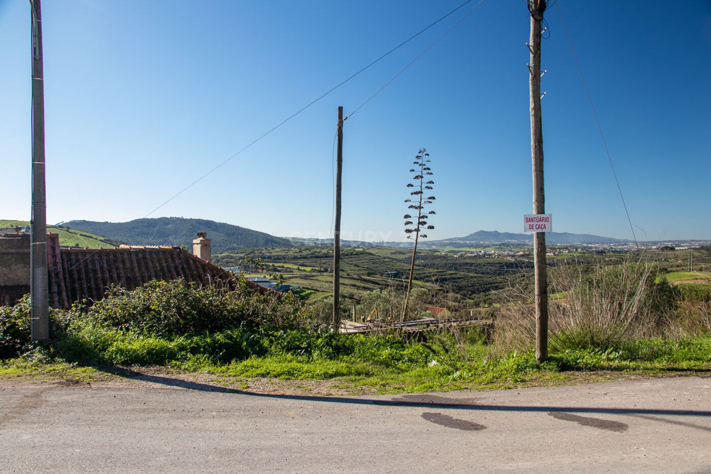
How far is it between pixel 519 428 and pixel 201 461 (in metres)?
2.97

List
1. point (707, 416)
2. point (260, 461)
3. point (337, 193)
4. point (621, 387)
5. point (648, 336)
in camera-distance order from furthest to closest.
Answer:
point (337, 193)
point (648, 336)
point (621, 387)
point (707, 416)
point (260, 461)

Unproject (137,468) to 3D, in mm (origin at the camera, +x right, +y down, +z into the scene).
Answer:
(-1631, 1733, 3152)

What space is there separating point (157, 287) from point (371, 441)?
20.2 ft

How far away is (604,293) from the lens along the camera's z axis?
26.5ft

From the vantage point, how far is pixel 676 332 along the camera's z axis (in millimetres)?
9141

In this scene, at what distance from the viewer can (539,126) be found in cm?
690

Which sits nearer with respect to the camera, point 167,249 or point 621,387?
point 621,387

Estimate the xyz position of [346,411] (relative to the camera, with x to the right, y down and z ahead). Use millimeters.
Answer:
(-96, 1926, 4629)

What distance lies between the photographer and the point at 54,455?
3311 mm

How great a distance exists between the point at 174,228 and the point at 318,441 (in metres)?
66.7

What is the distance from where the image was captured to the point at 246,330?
25.8 feet

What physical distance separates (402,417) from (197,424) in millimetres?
2072

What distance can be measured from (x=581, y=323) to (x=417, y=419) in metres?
4.77

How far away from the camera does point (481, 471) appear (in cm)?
328

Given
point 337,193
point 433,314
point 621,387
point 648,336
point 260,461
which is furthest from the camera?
point 433,314

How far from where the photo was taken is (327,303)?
2983 centimetres

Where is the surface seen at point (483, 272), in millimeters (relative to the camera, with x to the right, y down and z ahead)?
(14171, 3928, 46719)

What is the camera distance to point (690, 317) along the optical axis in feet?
33.2

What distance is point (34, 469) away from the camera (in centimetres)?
308

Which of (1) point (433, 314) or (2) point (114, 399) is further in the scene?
(1) point (433, 314)

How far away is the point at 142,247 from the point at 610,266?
15030 millimetres
